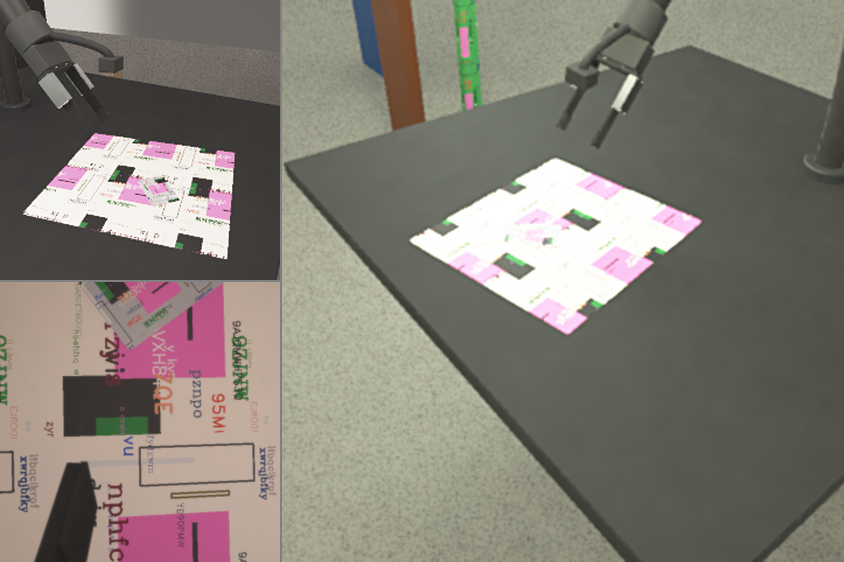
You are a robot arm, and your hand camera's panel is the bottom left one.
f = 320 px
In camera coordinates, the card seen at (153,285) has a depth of 9 in.
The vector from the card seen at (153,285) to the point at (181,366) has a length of 2 in.
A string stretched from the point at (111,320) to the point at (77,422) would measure 3 in.
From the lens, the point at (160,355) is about 9 in away.
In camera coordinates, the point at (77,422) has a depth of 9 in.
